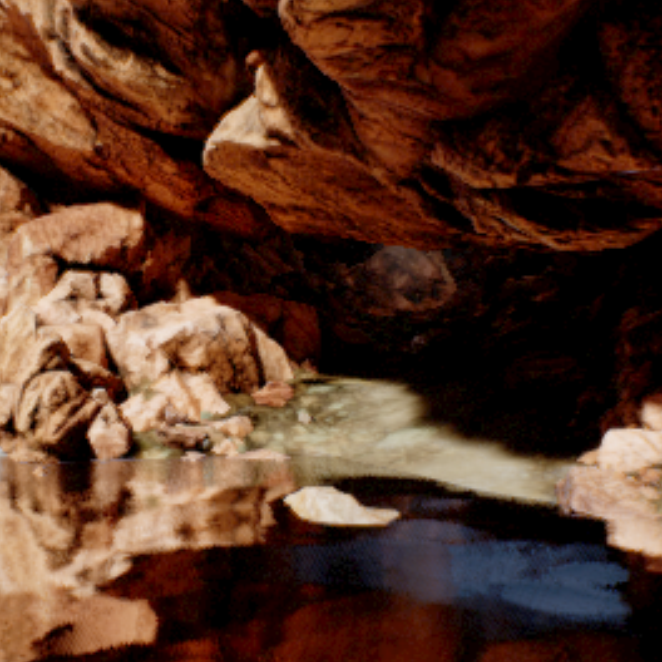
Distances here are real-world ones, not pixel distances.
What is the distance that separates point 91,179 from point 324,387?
2458cm

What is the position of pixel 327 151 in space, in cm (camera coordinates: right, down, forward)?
(-45, -874, 3997)

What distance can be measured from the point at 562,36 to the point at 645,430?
16022 millimetres

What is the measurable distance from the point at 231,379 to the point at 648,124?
29005 mm

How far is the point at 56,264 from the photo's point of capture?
51523 mm

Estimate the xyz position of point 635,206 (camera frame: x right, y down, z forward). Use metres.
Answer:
(11.82, -4.94, 34.89)

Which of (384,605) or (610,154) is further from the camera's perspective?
(610,154)

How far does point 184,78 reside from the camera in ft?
145

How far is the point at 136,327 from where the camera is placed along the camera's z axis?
52072 mm

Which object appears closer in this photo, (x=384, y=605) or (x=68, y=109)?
(x=384, y=605)

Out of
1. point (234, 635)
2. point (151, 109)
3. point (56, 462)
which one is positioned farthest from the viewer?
point (151, 109)

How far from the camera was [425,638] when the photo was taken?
60.2 feet

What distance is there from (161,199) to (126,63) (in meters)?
14.4

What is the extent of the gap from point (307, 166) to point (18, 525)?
82.3 feet

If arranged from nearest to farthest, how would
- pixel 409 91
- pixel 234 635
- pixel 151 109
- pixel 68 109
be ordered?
1. pixel 234 635
2. pixel 409 91
3. pixel 151 109
4. pixel 68 109

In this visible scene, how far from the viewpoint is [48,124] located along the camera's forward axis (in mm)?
55212

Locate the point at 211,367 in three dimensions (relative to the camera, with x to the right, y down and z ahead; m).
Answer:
(-7.73, 2.30, 50.03)

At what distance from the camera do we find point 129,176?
183 ft

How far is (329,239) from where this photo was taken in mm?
59718

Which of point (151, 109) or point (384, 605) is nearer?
point (384, 605)

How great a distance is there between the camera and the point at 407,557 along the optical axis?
971 inches

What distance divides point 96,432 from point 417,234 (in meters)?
20.9

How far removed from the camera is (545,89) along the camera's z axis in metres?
31.5
